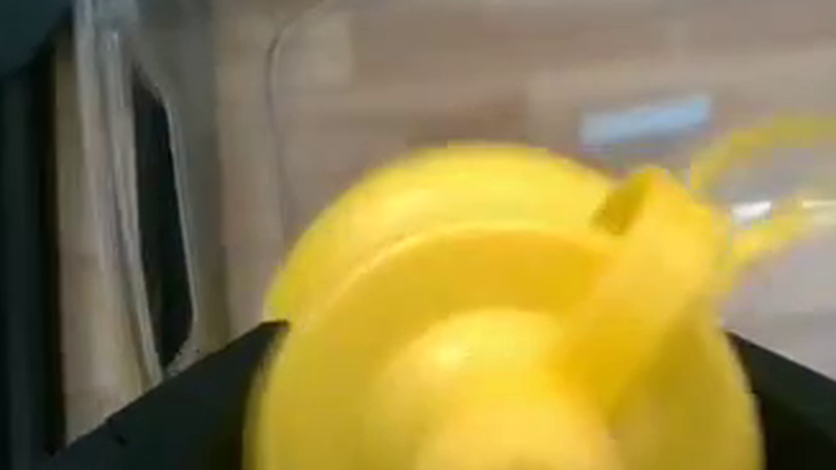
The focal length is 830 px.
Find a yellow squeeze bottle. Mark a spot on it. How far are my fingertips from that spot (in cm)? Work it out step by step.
Where the fingertips would meet: at (488, 352), depth ≈ 11.0 cm
Yellow squeeze bottle: at (502, 455), depth ≈ 8.0 cm
Ahead = object depth − fingertip depth = 8.0 − 11.0 = -3.0 cm
Right of the fingertips ≈ -0.1 cm
Down from the fingertips ≈ 0.5 cm
Total distance = √(ahead² + right² + down²) = √((-3.0)² + (-0.1)² + 0.5²) = 3.0 cm
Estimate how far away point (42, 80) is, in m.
0.262
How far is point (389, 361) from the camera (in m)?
0.089
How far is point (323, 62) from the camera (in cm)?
27.0
